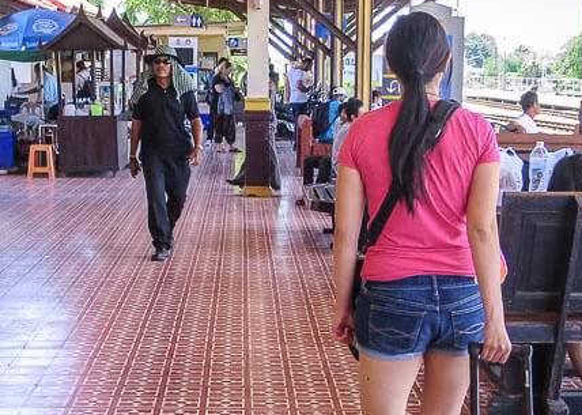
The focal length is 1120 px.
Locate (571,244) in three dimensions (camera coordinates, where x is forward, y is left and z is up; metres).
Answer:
(4.67, -1.15, -0.15)

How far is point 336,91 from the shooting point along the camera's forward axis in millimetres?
15169

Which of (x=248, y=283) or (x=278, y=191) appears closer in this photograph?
(x=248, y=283)

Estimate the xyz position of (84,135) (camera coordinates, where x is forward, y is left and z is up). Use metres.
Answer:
(16.28, 3.01, 1.05)

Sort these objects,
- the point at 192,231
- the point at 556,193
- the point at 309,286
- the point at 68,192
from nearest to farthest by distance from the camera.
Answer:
1. the point at 556,193
2. the point at 309,286
3. the point at 192,231
4. the point at 68,192

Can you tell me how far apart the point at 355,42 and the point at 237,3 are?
43.6ft

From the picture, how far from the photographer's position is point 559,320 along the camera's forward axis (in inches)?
187

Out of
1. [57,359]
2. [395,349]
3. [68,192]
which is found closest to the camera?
[395,349]

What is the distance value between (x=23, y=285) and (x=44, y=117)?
35.0ft

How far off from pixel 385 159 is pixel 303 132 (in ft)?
41.1

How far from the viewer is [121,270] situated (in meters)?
8.68

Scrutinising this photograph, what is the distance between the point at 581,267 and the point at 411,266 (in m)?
2.02

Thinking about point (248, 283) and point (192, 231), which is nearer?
point (248, 283)

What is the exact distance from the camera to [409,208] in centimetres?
300

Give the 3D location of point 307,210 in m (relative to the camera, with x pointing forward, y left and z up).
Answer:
(12.52, -0.19, -0.03)

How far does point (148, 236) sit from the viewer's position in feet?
34.1

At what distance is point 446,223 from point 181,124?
6103 millimetres

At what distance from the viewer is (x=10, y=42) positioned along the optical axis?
16.8 m

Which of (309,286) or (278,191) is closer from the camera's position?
(309,286)

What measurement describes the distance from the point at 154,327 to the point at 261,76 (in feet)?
23.6

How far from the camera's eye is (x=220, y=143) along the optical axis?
23829 millimetres

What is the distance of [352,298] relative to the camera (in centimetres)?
317

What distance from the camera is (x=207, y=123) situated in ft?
91.6
